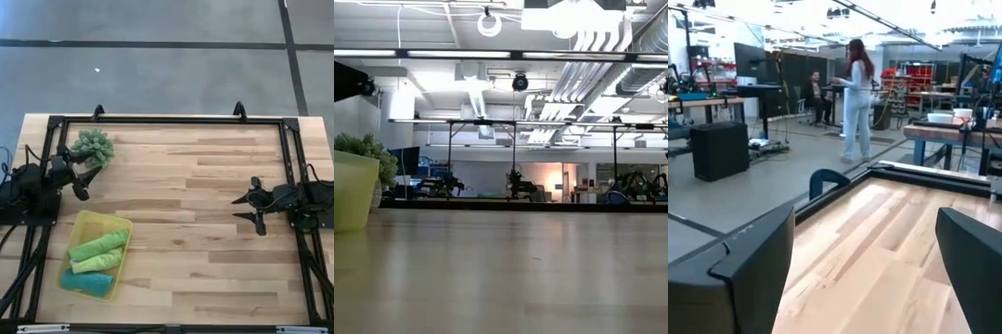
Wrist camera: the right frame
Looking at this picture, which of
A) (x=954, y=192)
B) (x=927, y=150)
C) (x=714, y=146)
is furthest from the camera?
(x=714, y=146)

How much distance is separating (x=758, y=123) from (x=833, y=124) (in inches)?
55.58

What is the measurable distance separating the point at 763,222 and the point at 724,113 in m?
4.374

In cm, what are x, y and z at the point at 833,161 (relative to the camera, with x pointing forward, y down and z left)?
(378.9, -6.4, 1.5)

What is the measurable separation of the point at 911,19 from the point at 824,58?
156.5cm

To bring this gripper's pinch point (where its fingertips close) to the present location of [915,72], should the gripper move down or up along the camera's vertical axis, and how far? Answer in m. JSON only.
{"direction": "up", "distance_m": 1.536}

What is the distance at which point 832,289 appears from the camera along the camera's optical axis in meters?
0.363

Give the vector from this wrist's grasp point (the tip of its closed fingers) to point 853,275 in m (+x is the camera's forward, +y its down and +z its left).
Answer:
(0.279, 0.120, -0.010)

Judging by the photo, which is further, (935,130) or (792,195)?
(792,195)

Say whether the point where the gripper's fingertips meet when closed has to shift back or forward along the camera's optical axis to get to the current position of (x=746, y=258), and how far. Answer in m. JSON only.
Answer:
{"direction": "back", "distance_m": 0.042}

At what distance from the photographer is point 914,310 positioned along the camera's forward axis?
0.329 meters

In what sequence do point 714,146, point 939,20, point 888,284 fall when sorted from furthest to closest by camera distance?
point 939,20 > point 714,146 > point 888,284

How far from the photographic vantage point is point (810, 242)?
46.7 cm

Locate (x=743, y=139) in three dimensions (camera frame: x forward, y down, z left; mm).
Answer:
(3482, -314, 1046)

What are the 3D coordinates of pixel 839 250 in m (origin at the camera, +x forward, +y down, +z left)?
(0.444, 0.124, -0.006)

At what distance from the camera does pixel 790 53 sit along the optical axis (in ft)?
15.984

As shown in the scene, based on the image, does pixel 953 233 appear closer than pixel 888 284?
Yes

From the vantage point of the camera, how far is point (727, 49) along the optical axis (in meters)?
4.864

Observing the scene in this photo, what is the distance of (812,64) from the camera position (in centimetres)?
515.1

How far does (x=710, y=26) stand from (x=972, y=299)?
5466mm

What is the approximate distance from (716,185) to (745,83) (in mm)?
1566

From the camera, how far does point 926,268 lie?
0.400m

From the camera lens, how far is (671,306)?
0.040m

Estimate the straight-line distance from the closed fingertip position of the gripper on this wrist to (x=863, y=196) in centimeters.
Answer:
54.3

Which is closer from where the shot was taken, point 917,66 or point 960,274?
point 960,274

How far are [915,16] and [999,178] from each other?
4804 mm

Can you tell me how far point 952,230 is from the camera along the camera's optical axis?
93mm
